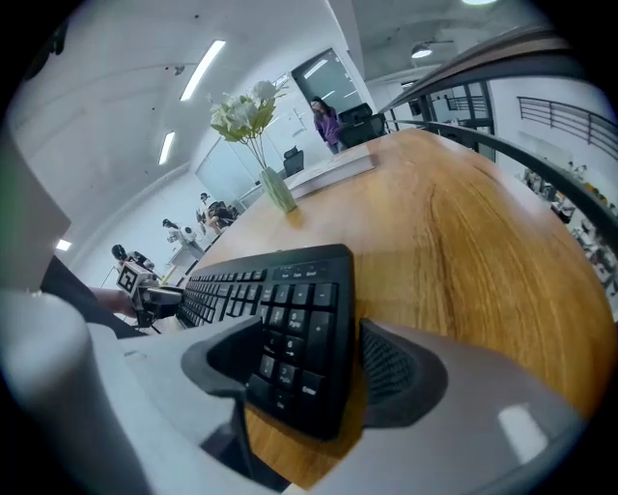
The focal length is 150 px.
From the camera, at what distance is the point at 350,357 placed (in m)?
0.085

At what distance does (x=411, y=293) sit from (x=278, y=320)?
0.109 m

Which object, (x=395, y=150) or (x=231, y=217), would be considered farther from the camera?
(x=231, y=217)

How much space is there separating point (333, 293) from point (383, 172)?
29.8cm

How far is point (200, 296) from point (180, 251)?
510.0 cm

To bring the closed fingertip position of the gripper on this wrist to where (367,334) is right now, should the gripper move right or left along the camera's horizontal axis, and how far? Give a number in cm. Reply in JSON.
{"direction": "right", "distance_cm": 3.9}

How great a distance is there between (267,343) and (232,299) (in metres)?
0.087

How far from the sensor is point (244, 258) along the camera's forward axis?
19.0cm

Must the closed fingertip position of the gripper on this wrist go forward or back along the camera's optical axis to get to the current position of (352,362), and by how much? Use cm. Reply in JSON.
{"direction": "back", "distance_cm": 2.6}

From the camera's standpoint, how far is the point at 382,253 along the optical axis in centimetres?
14.4

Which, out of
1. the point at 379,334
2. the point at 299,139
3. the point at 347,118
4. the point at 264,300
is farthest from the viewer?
the point at 299,139

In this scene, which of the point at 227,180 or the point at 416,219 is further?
the point at 227,180

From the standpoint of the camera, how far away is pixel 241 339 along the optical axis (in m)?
0.063

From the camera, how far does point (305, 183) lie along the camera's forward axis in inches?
15.87

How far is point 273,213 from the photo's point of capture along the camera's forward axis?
1.487 feet

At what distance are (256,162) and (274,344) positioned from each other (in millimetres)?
3990

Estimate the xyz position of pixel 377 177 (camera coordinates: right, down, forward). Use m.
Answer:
(0.143, -0.148, 0.278)

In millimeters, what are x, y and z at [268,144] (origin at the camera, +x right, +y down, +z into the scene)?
(-923, -2277, 2791)

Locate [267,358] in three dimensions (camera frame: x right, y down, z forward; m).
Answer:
(-0.031, 0.082, 0.090)

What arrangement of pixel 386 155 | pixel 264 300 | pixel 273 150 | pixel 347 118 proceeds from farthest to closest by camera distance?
1. pixel 273 150
2. pixel 347 118
3. pixel 386 155
4. pixel 264 300

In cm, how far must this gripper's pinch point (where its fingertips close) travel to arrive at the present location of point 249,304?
6.0

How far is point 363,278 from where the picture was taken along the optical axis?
0.449ft

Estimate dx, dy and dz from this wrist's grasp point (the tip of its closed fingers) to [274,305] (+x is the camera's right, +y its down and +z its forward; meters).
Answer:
(-0.023, -0.003, 0.009)

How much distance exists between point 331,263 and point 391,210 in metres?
0.137

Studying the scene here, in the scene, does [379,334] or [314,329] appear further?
[314,329]

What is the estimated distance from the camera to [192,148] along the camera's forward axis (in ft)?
10.662

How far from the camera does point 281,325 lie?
3.95 inches
